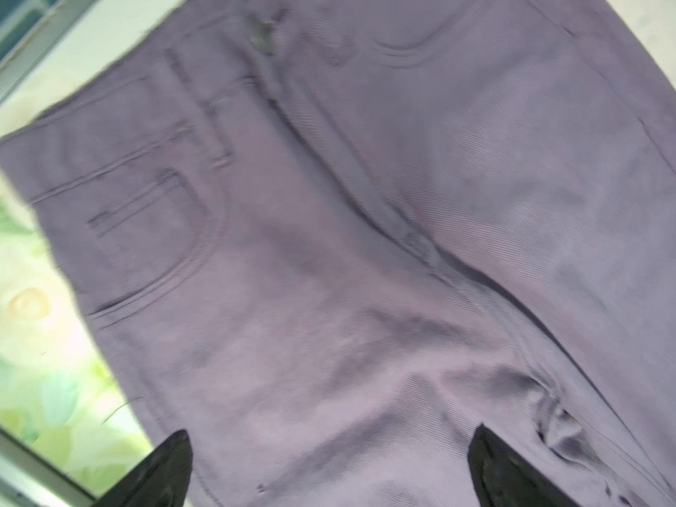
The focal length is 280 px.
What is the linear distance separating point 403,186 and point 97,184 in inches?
7.33

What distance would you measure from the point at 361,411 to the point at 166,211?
17.4 cm

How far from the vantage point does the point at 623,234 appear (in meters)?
0.217

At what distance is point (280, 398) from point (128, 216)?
14.1 centimetres

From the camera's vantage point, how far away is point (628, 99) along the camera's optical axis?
217 mm

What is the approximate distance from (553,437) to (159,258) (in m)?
0.296

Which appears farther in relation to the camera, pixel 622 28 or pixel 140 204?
pixel 622 28

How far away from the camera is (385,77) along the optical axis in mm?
191

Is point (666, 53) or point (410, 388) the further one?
point (666, 53)

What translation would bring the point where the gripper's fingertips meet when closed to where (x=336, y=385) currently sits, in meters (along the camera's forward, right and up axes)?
(0.095, 0.002, -0.026)

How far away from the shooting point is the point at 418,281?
19.4 cm

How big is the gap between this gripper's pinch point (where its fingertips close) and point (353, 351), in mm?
98

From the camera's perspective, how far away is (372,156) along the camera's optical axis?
0.190 meters

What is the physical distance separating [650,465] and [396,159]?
291mm

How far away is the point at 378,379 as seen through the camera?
0.622ft

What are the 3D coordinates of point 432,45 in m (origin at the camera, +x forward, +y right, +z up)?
(0.195, 0.061, 0.125)

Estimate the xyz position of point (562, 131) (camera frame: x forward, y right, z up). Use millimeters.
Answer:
(209, 157, 79)

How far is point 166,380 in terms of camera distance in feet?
0.558

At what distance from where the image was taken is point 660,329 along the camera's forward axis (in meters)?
0.222

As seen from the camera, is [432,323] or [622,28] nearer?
[432,323]

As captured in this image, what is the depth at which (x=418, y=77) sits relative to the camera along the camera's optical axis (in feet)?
0.636

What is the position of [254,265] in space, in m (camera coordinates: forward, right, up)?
(0.179, -0.053, -0.008)

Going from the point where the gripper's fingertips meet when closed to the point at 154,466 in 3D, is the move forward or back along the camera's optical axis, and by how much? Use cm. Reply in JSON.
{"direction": "back", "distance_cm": 2.0}

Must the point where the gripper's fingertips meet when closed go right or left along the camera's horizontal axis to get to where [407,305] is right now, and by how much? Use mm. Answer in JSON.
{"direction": "right", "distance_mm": 51}

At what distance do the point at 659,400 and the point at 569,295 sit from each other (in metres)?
0.116
